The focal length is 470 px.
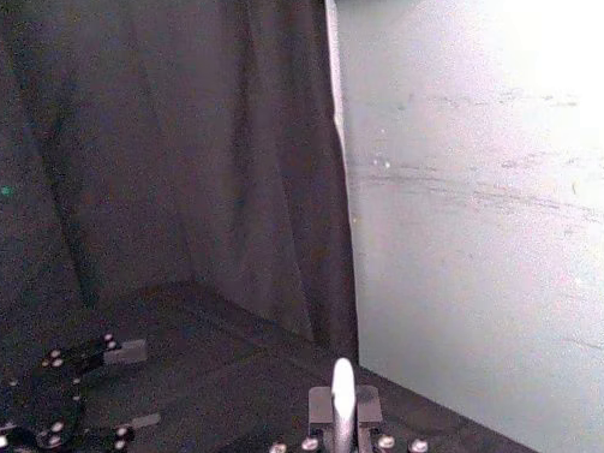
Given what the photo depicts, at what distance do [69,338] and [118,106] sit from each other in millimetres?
368

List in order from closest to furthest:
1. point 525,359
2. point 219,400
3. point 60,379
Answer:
point 60,379, point 219,400, point 525,359

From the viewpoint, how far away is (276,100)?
851mm

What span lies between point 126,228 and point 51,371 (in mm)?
476

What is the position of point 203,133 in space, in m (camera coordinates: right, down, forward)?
(-0.172, -0.163, 0.833)

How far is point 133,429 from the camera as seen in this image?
0.34 m

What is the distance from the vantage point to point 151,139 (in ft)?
2.63

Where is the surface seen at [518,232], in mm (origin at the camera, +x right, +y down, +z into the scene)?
(318, 9, 688)

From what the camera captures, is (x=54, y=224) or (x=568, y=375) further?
(x=54, y=224)

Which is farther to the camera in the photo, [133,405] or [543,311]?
[543,311]

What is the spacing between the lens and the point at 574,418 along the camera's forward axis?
2.285 feet

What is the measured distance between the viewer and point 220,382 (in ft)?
1.82

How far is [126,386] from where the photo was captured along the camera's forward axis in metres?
0.57

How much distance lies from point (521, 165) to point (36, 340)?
2.479ft

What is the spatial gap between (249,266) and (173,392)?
1.307 feet

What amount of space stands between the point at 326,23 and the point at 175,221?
1.459ft

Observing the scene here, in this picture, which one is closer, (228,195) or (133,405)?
(133,405)

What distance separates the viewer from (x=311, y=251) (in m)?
0.93

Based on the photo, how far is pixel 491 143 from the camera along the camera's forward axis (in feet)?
2.24

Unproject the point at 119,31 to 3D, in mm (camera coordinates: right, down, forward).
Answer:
(-283, -302, 732)

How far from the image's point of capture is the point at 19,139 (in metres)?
0.69

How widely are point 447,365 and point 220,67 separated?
663 mm

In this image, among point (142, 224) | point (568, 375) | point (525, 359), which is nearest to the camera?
point (568, 375)
